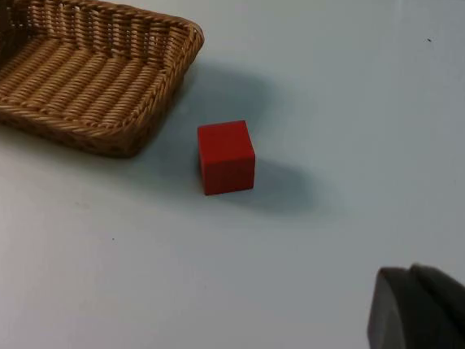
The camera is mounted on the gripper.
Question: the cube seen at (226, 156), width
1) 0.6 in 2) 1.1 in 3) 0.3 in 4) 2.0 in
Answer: 4) 2.0 in

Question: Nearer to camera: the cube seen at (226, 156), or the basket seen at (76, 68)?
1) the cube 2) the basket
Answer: 1) the cube

